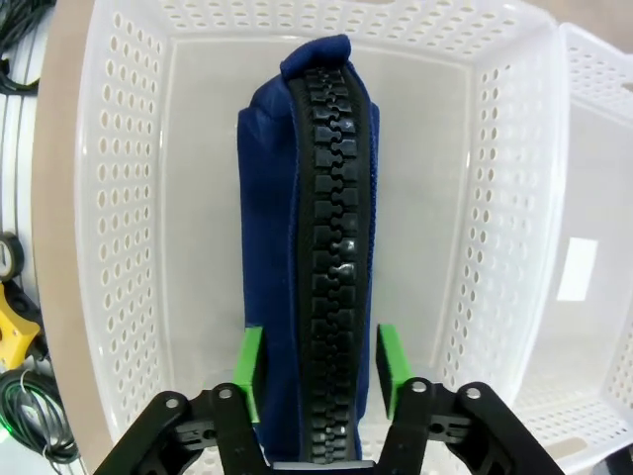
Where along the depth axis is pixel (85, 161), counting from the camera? 12.6 centimeters from the camera.
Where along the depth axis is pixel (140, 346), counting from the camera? 18.5 centimeters from the camera.
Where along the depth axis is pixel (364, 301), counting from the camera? 12.2 centimeters from the camera.
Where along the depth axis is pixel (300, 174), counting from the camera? 11.5 centimeters from the camera.
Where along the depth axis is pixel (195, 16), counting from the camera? 15.4 centimeters from the camera.
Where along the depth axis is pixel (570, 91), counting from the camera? 19.5 centimeters from the camera.
